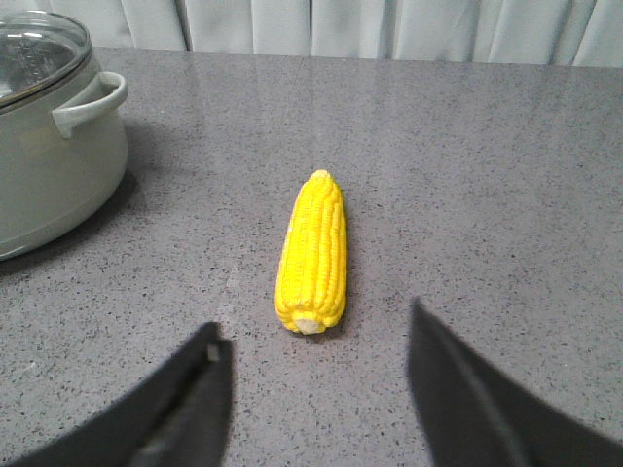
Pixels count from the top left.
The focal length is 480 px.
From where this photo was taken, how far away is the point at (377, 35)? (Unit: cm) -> Roughly 72.0 cm.
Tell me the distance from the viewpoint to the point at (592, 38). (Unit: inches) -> 27.0 in, roughly.
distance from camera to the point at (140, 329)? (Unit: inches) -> The point at (140, 329) sits about 14.2 in away.
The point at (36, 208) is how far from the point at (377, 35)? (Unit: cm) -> It's about 53.6 cm.
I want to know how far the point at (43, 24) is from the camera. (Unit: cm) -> 46.7 cm or so.
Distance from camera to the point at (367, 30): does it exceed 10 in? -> yes
